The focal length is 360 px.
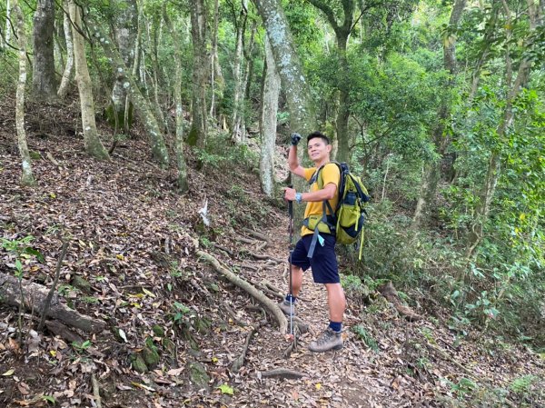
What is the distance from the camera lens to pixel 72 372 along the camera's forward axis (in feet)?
9.63

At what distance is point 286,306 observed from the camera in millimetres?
5223

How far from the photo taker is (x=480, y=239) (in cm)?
842

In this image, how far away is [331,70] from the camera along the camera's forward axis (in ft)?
34.7

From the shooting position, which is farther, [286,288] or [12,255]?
[286,288]

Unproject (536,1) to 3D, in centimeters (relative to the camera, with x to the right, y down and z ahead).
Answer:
(727, -558, 984)

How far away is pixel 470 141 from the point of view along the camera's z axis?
817 cm

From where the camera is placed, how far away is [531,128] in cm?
797

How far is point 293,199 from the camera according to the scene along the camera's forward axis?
4.42 metres

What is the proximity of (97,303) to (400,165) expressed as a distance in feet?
45.8

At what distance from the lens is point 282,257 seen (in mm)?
7926

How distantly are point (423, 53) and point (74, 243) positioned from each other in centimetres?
2113

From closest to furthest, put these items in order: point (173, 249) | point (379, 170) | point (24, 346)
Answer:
1. point (24, 346)
2. point (173, 249)
3. point (379, 170)

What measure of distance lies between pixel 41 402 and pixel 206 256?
3316mm

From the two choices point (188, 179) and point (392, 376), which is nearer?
point (392, 376)

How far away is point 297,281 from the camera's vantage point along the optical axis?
16.4ft

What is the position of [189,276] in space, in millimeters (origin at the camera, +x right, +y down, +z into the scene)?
(-1175, 1028, 5055)

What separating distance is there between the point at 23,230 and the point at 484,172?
13.2 m

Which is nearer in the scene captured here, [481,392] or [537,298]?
[481,392]

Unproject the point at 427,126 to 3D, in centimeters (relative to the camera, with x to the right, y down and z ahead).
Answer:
(447, -223, 1031)

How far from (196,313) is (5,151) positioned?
5.84 meters

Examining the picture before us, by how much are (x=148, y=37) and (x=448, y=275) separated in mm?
11930

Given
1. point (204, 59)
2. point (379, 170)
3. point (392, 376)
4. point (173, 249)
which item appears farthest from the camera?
point (379, 170)
